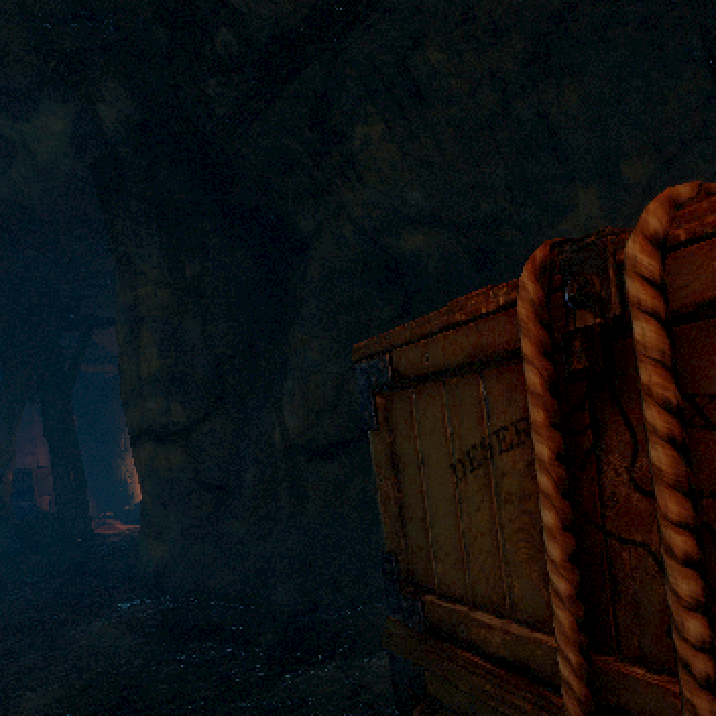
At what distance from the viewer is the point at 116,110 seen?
22.9 ft

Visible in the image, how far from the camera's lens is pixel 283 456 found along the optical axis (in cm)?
640

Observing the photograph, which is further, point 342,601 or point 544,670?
point 342,601

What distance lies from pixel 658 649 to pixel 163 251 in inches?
255

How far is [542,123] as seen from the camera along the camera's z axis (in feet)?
18.7

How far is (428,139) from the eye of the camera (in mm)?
5937

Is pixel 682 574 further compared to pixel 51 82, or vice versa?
pixel 51 82

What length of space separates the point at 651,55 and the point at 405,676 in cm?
500

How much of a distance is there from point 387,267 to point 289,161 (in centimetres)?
133

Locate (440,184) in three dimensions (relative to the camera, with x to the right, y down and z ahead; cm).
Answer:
(77, -152, 615)

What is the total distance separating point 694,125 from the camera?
504cm

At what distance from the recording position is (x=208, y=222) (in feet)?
23.2

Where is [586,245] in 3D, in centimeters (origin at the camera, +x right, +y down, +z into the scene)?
(38, -18, 108)

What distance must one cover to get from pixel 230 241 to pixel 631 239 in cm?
654

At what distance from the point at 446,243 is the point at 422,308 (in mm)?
677

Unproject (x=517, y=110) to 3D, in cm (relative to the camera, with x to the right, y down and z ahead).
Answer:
(135, -200, 570)

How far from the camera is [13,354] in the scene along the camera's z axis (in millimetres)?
12519

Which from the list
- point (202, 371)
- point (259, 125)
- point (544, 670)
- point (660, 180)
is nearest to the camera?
point (544, 670)

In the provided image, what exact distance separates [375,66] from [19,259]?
660 cm

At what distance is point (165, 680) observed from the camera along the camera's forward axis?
13.2 ft

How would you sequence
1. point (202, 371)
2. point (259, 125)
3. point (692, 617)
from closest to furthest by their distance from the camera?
point (692, 617)
point (259, 125)
point (202, 371)

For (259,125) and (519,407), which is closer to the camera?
(519,407)

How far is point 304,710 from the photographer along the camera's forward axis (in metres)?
3.24
